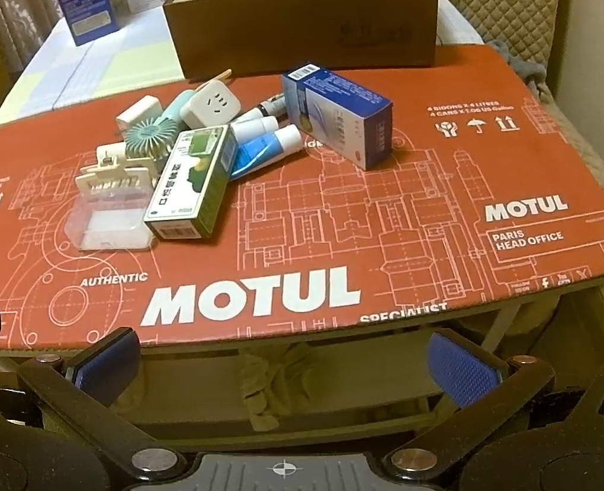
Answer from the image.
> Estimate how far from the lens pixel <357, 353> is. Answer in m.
0.713m
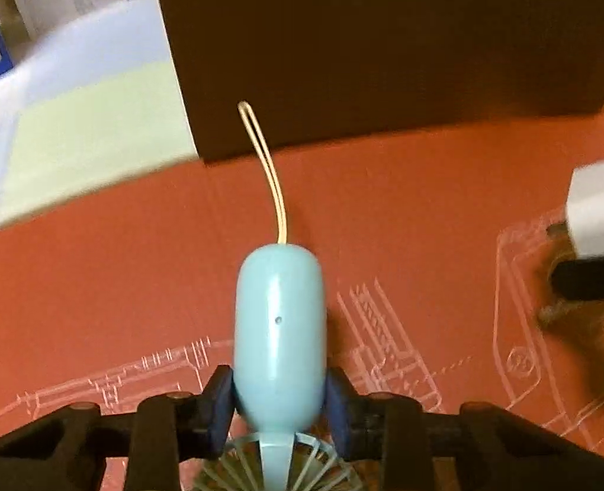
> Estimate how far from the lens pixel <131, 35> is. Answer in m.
0.393m
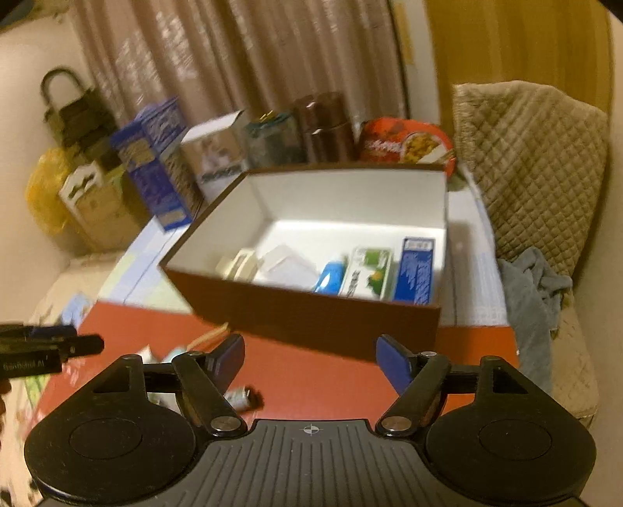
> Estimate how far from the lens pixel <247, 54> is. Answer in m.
1.126m
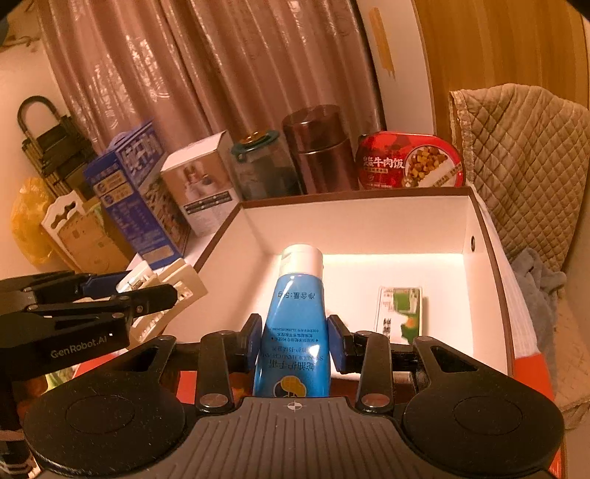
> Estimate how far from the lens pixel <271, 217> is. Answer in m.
0.418m
